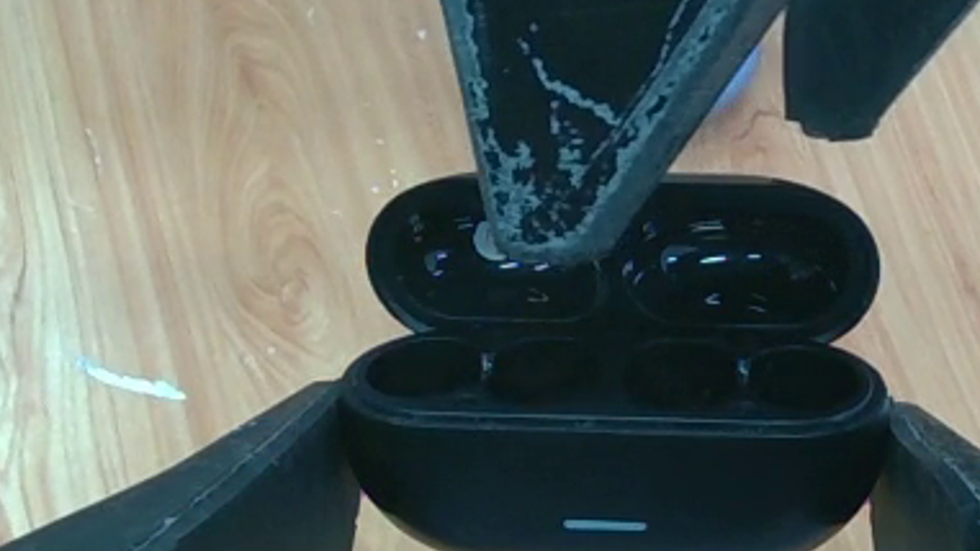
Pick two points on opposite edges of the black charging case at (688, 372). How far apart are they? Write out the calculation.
Physical span: about 6.4 cm
Endpoints: (351, 370), (878, 374)
Span in the image = sqrt((878 - 351)^2 + (374 - 370)^2) = 527 px
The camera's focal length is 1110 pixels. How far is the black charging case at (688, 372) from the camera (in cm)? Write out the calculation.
Distance from the camera = focal length * physical span / span in the image = 1110 * 6.4 / 527 = 13.5 cm
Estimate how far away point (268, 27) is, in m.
0.39
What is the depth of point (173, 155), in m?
0.36
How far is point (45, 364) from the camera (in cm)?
33.1
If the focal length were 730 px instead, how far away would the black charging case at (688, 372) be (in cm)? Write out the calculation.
Distance from the camera = focal length * physical span / span in the image = 730 * 6.4 / 527 = 8.9 cm
